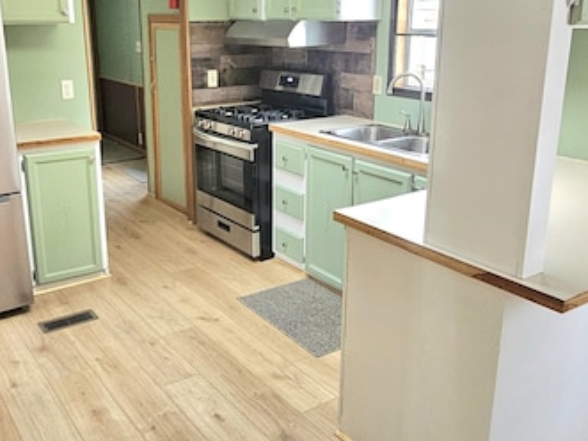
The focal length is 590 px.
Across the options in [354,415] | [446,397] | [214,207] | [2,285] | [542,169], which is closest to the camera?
[542,169]

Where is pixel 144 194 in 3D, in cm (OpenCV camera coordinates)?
(-139, -25, 541)

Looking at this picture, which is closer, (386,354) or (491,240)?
(491,240)

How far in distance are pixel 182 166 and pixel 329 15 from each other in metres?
1.84

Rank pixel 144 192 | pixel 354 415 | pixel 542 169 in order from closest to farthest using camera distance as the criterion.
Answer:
1. pixel 542 169
2. pixel 354 415
3. pixel 144 192

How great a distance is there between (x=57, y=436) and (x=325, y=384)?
3.71 ft

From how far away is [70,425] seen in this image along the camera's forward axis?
2384 millimetres

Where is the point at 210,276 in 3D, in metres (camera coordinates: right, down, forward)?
(-0.54, 0.35, 3.77)

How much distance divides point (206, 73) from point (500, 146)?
330cm

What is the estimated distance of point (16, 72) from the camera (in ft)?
11.8

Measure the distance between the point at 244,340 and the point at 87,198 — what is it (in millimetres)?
1284

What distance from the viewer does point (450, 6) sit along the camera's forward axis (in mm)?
1587

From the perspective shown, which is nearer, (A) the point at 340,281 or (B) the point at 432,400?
(B) the point at 432,400

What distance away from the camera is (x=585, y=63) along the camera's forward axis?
267cm

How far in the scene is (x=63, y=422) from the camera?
240 cm

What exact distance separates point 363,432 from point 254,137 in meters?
2.08

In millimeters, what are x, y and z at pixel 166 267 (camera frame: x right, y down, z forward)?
(-848, 304, 3883)

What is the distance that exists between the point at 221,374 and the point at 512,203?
5.46 ft

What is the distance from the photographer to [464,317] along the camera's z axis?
5.80 feet

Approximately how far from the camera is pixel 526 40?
1.43 m

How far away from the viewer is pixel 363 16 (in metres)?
3.61

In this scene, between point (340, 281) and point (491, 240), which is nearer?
point (491, 240)

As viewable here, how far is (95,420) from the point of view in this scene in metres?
2.42
